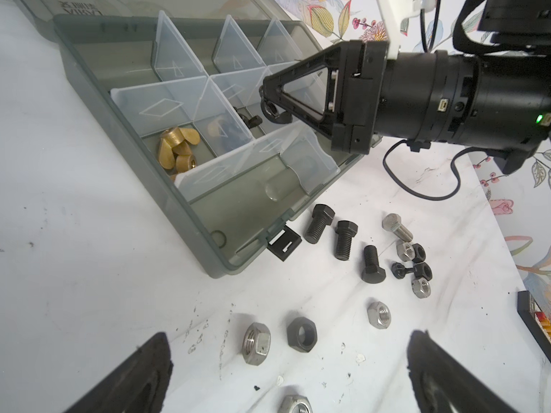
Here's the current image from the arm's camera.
From the image, the width of the black nut at (302, 333) is estimated at 2.6 centimetres.
Of the two, the silver nut at (256, 339) and the silver bolt at (393, 225), the one nearest the camera is the silver nut.
